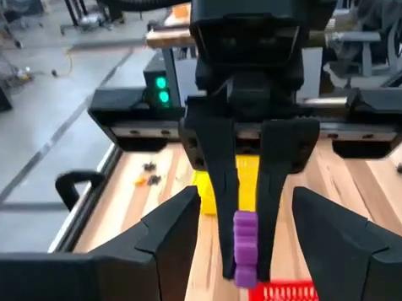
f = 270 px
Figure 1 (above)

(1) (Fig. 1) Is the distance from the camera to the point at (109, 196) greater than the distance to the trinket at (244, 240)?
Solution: Yes.
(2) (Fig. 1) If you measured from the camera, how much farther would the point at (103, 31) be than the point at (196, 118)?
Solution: Approx. 517.0 cm.
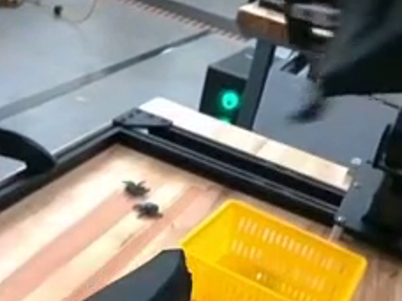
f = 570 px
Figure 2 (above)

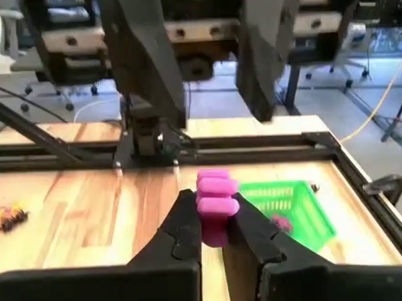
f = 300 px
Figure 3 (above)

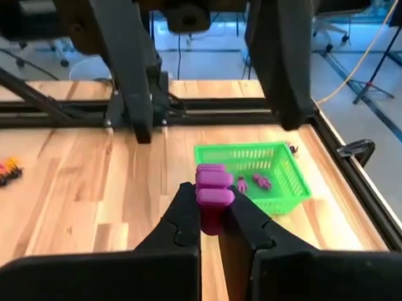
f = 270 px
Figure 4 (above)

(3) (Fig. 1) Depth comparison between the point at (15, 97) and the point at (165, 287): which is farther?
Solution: The point at (15, 97).
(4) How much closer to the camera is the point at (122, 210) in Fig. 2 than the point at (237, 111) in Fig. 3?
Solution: 192.2 cm.
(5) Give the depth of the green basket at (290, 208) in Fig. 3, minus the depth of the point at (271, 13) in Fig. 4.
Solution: 39.3 cm.
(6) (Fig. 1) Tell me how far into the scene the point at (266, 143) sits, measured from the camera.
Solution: Approx. 13.9 cm.
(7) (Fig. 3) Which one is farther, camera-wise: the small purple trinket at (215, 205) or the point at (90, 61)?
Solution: The point at (90, 61).
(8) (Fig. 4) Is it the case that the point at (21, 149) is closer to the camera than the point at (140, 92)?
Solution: No.
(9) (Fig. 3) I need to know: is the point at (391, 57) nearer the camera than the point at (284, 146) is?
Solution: No.
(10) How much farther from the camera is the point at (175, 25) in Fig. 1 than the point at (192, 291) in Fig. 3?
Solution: 166.3 cm.
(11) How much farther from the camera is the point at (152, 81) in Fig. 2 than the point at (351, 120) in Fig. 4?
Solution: 138.6 cm.
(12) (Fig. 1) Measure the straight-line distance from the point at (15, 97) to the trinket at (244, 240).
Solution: Approx. 392.1 cm.
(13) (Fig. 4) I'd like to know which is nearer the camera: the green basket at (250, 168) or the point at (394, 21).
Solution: The green basket at (250, 168).
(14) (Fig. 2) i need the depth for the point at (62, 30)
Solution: Approx. 395.6 cm.
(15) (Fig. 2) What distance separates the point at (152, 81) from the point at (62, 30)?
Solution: Approx. 87.9 cm.
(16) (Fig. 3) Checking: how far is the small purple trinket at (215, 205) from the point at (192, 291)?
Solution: Approx. 5.6 cm.
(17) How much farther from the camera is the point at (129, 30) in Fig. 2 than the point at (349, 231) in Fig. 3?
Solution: 380.7 cm.
